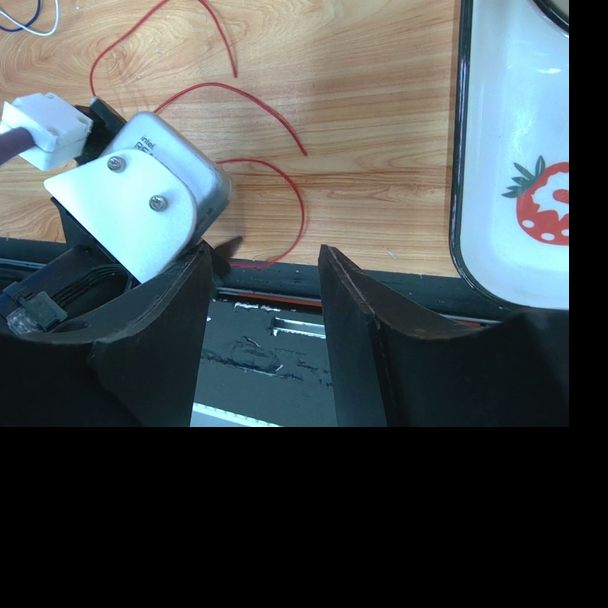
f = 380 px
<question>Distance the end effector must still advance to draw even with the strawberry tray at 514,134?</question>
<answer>80 mm forward.</answer>
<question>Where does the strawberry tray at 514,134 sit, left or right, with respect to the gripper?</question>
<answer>Hmm, right.</answer>
